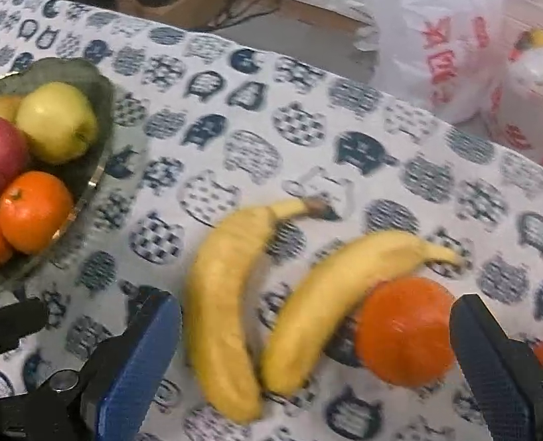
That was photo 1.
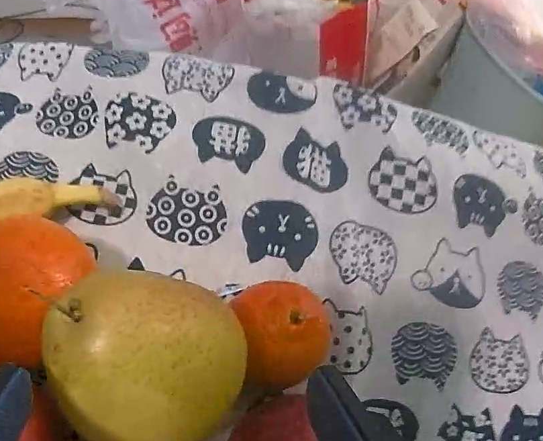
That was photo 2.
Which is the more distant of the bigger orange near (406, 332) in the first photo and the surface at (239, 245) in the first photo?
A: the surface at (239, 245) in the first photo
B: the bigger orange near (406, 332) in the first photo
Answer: A
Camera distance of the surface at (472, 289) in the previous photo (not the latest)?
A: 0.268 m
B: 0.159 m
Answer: A
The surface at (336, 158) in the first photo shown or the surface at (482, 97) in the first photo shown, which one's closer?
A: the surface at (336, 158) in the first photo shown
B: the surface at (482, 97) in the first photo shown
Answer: A
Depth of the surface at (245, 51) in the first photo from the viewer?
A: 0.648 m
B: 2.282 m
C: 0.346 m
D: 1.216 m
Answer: C
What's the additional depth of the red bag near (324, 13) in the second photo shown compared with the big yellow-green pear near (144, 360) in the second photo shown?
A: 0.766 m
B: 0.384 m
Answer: B
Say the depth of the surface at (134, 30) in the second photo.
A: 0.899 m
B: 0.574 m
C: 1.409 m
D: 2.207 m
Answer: B
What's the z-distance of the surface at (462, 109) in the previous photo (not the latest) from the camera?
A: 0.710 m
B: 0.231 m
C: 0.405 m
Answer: A
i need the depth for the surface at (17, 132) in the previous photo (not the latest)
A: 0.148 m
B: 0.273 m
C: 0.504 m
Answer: B
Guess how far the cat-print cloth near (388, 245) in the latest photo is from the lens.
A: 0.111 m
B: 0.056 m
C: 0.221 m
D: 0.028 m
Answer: C
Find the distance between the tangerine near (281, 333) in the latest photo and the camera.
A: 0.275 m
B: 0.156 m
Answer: B
